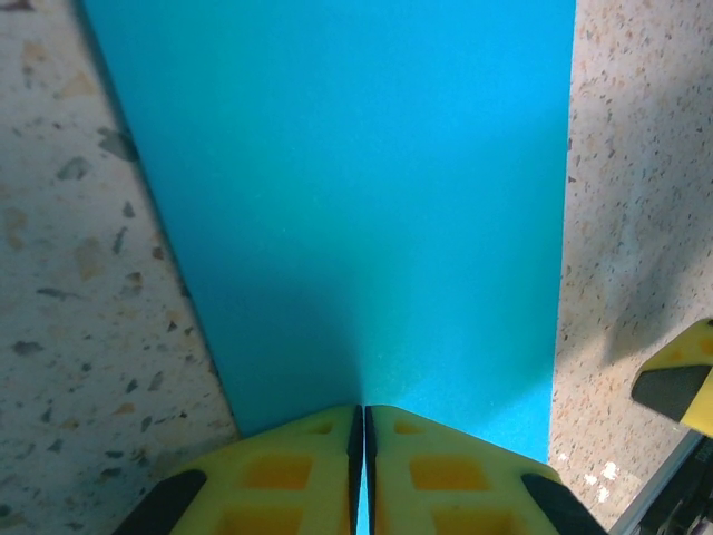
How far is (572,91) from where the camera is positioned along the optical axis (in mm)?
106

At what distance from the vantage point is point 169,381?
66 millimetres

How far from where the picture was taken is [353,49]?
6.9 cm

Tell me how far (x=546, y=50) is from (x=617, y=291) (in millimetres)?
100

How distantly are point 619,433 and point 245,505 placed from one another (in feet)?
0.701

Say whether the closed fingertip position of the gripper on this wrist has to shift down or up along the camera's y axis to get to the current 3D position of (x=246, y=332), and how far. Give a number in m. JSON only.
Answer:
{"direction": "up", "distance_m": 0.023}

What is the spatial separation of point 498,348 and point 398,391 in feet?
0.118

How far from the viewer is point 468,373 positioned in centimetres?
11.4

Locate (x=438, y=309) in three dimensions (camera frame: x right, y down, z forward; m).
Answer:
(0.019, 0.010, 0.099)

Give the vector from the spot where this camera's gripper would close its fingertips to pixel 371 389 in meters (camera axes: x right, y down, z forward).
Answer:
(0.002, -0.008, 0.001)

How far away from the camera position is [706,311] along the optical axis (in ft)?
0.785

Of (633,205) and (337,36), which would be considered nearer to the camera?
(337,36)

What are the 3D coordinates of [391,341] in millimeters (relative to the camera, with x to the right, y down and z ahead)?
(8, 16, 93)

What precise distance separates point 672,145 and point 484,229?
0.331ft

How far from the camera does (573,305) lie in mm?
140

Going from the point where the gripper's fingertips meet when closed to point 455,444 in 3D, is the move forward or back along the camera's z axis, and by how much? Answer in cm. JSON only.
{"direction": "back", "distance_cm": 2.2}

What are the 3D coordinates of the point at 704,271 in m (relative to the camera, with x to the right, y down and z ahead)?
(0.174, 0.002, 0.215)

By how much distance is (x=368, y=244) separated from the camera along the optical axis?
8.2cm

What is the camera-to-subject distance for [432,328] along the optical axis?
100 millimetres

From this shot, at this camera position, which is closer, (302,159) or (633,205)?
(302,159)

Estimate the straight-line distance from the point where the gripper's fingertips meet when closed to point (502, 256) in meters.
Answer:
0.053

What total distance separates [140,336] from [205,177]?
2.4cm

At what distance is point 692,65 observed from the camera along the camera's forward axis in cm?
14.1

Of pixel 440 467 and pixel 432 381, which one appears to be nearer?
pixel 440 467

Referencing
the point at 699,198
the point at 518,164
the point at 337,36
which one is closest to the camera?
the point at 337,36

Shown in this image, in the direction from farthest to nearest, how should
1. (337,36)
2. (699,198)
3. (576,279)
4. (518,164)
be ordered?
(699,198) > (576,279) > (518,164) > (337,36)
